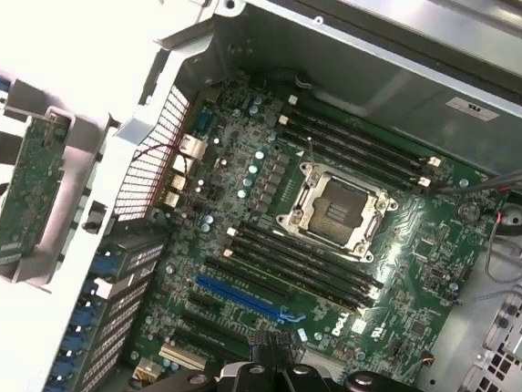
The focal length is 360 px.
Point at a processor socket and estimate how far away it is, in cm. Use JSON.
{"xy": [338, 210], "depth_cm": 35.0}
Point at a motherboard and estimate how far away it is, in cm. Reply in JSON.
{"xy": [312, 227], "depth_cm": 35.3}
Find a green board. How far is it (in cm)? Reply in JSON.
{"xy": [16, 218], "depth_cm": 32.9}
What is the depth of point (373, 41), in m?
0.20
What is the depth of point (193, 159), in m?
0.33
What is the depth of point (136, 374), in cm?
35.2
